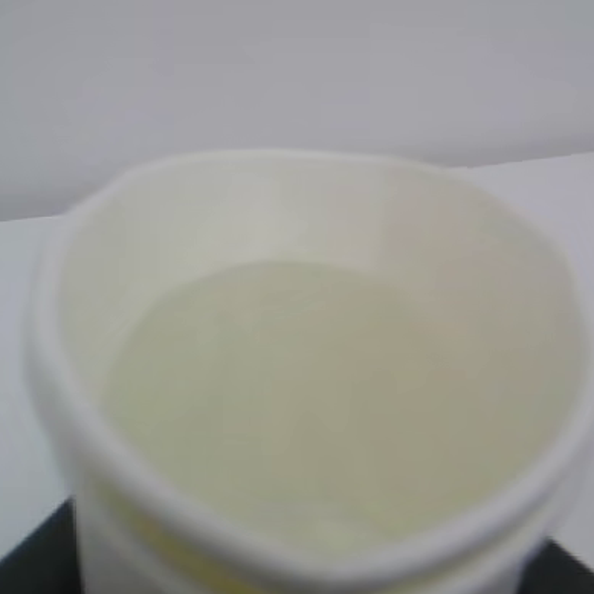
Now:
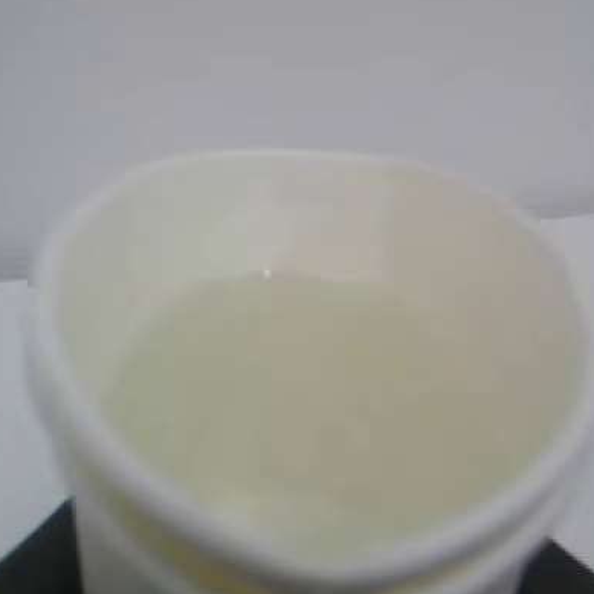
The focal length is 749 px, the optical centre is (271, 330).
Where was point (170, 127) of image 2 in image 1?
[97, 77]
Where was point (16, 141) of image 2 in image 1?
out of view
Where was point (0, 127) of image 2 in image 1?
out of view
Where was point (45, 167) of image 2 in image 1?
out of view
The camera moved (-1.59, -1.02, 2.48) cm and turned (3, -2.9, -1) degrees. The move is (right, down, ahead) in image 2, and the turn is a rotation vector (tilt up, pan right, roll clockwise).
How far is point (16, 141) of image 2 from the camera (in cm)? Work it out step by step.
Same point in image 1: out of view, so can't triangulate
Estimated depth ≈ 32.7 cm
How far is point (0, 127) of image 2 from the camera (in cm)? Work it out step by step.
Same point in image 1: out of view, so can't triangulate
Estimated depth ≈ 32.2 cm
